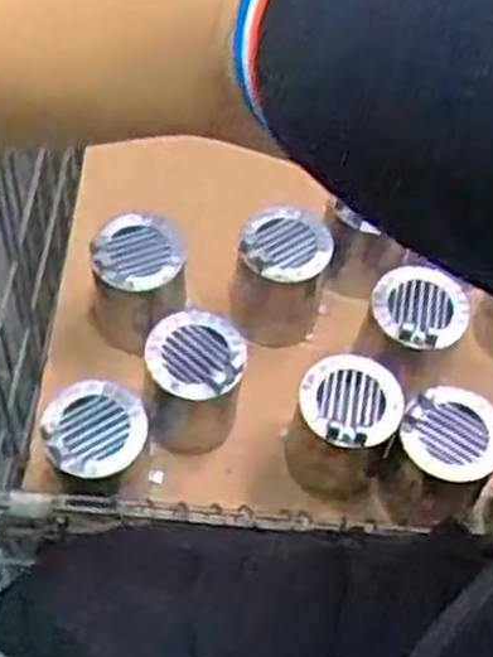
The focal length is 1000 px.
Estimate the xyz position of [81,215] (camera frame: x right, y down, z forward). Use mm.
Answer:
(-158, -108, 952)

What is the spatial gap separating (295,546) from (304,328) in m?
0.300

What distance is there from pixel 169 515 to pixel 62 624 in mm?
161

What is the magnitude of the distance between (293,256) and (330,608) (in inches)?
13.21

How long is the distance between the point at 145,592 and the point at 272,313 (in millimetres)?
352

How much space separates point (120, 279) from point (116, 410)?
0.438ft

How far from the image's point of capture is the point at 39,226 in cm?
91.4

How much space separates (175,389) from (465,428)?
0.797 ft

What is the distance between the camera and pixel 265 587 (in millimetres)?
709

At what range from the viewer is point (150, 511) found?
0.798m

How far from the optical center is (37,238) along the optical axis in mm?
914

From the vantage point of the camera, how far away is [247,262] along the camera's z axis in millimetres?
919

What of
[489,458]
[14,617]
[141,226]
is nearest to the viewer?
[14,617]

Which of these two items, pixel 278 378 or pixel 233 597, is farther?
pixel 278 378

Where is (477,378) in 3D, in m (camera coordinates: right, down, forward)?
(0.237, 0.053, 1.041)

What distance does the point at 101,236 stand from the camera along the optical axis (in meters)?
0.921

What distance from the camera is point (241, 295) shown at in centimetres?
94.8

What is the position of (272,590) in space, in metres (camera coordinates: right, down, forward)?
(0.019, 0.188, 0.709)

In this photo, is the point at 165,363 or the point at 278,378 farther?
the point at 278,378

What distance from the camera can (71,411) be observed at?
82.3 cm

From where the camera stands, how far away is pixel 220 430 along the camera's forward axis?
3.039ft

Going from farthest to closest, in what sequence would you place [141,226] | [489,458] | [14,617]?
[141,226] > [489,458] > [14,617]

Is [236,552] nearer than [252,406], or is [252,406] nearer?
[236,552]
